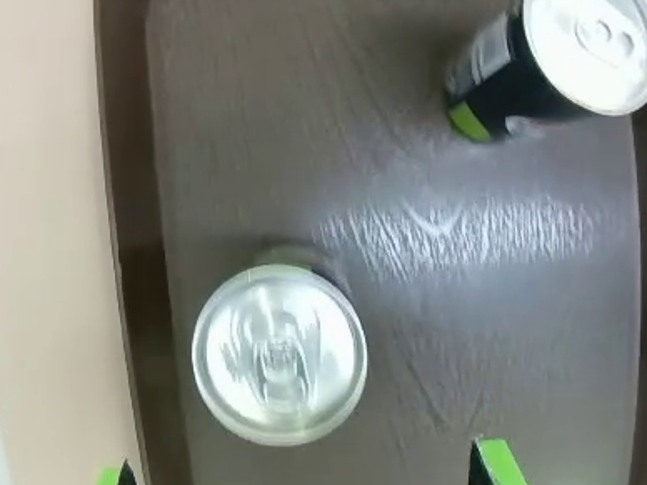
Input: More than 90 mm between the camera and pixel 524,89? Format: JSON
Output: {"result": true}
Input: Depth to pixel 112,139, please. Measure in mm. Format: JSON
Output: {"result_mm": 264}
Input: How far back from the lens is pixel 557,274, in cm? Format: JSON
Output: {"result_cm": 29.6}
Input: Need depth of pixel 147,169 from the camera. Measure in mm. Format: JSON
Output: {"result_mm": 281}
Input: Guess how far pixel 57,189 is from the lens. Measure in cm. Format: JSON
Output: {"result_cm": 28.6}
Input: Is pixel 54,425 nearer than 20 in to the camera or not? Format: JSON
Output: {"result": true}
